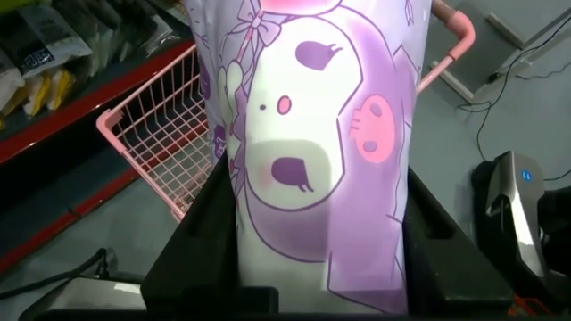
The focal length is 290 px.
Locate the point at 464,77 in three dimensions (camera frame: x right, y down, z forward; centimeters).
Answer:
(108.3, -50.2, 172.4)

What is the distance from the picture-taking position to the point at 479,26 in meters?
1.885

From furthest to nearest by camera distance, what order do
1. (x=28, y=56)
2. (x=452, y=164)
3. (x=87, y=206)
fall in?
(x=452, y=164) > (x=87, y=206) > (x=28, y=56)

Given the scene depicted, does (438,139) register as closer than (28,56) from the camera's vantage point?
No

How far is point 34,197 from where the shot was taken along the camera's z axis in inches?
40.14

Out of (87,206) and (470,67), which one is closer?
(87,206)

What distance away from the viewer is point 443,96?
1595 mm

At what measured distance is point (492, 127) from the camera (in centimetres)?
159.1

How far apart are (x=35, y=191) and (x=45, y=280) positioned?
31.2cm

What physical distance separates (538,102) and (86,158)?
2.361 m

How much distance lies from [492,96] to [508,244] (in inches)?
35.11

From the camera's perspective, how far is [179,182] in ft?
3.888

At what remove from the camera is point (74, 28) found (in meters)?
0.728

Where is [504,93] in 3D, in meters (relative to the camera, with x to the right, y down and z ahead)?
(1.297, -0.400, 1.689)

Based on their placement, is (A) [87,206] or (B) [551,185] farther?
(B) [551,185]

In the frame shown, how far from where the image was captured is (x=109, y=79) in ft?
2.551

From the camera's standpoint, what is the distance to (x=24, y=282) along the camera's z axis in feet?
3.334

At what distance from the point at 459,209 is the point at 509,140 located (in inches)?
22.04

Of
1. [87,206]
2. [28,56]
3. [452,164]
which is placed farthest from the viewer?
[452,164]

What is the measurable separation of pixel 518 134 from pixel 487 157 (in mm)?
294

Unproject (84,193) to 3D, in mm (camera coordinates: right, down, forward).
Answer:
(-711, 113, 1059)

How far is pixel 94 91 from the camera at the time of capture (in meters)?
0.764

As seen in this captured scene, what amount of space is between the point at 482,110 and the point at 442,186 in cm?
56.4
